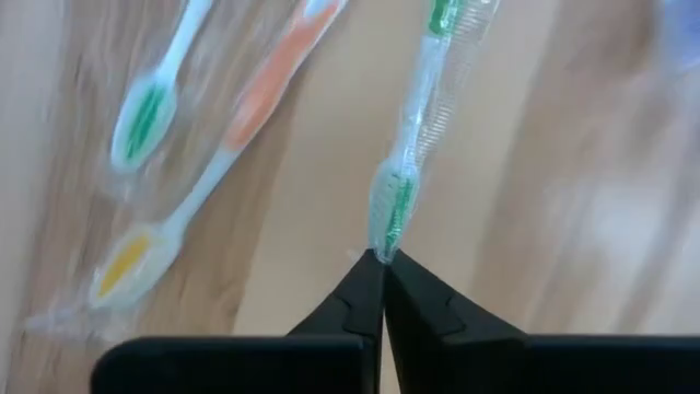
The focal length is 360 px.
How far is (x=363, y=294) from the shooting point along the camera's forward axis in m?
0.074

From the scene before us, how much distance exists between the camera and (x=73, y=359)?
12.9 centimetres

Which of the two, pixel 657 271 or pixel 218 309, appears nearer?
pixel 218 309

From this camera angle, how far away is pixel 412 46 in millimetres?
136

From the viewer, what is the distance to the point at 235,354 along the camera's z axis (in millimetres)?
35

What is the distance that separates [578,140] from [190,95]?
6.38 inches

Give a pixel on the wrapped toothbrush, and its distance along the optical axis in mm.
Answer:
(385, 248), 98 mm

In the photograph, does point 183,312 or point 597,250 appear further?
point 597,250

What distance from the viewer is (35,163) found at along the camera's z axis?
117mm

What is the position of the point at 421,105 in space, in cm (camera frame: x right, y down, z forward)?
(2.7, -3.7, 14.0)

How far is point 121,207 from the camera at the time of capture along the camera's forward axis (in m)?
0.124

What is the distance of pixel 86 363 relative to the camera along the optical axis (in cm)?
13.1

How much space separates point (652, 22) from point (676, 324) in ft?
0.511

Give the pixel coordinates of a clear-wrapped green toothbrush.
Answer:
(401, 197)

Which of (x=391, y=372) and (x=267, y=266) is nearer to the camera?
(x=267, y=266)

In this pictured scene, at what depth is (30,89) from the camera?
11.3 centimetres

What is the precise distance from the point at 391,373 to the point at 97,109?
0.155 meters

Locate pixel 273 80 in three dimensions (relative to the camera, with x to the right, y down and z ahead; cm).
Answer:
(-2.8, -4.3, 12.8)

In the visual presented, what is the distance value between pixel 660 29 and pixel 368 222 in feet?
0.515
